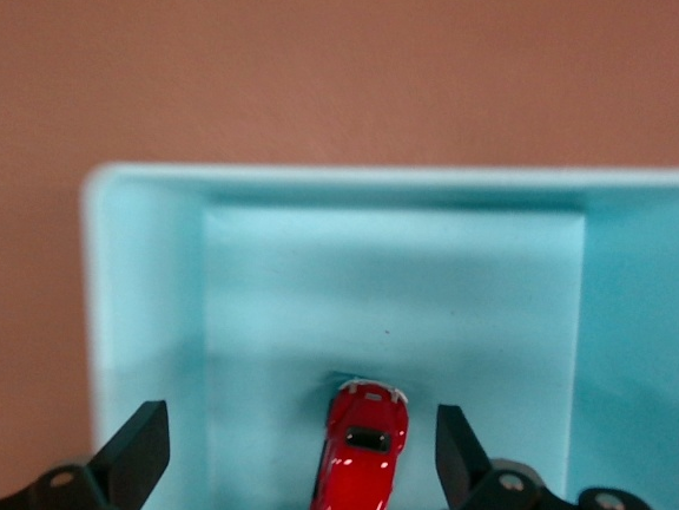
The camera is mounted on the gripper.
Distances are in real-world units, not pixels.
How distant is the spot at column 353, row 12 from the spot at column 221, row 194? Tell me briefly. roughly 122 mm
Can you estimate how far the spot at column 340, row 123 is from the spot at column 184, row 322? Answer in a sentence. It comes to 138 mm.
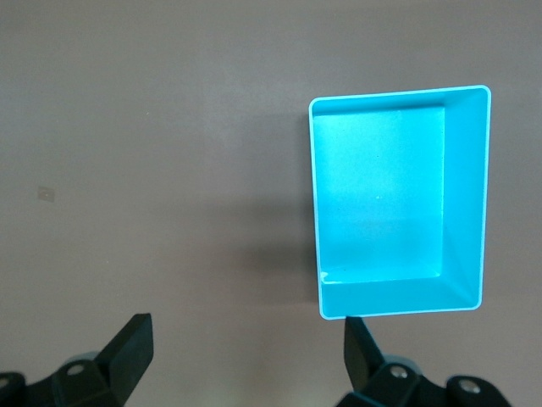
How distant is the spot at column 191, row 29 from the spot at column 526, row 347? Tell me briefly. roughly 807 mm
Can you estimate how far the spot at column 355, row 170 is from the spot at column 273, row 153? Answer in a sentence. It comes to 138 mm.
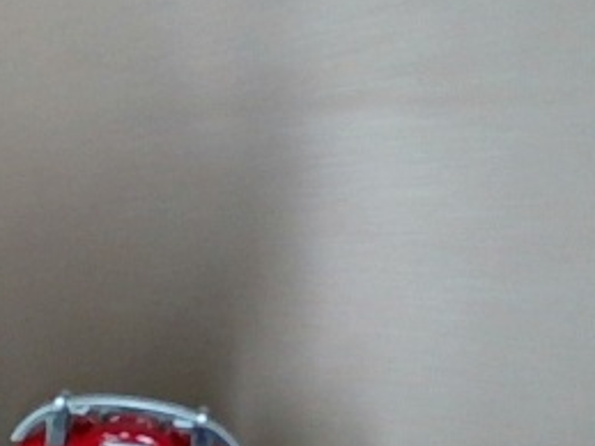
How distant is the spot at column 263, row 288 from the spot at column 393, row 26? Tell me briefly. roughly 56 mm
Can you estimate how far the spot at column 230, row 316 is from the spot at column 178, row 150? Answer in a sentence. It comes to 34 mm.
